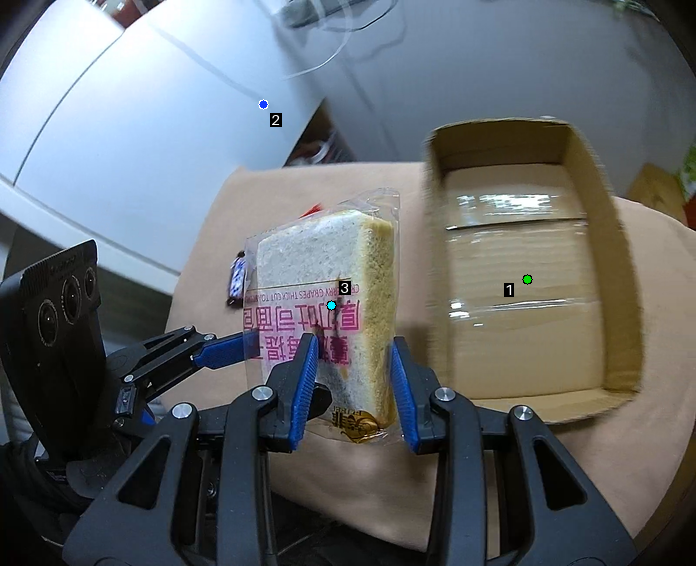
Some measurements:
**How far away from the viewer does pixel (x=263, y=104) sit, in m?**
0.508

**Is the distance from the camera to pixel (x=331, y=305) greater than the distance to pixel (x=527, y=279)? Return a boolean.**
false

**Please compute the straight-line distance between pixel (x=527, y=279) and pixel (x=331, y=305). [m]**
0.189

